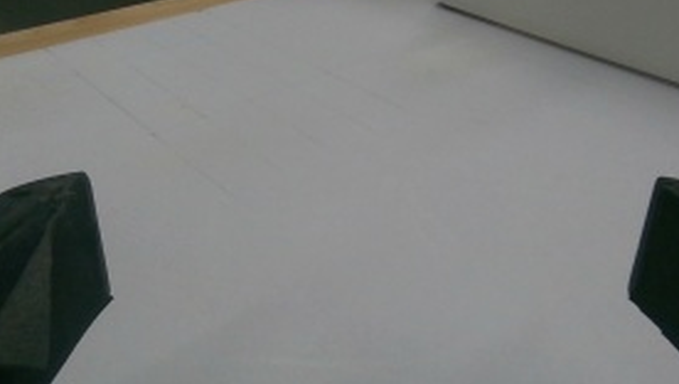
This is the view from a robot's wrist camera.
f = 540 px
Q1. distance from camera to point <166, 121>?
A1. 29.6 cm.

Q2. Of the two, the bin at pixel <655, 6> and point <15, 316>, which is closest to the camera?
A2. Point <15, 316>.

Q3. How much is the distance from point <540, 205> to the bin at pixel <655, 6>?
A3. 18.0 cm.

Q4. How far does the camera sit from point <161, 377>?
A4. 16.7 cm.

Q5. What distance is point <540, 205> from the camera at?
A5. 24.5 cm.

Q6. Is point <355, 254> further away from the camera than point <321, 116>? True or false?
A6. False.

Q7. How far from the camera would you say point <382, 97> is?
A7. 32.7 cm.

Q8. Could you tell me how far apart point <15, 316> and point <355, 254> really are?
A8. 15.9 cm.

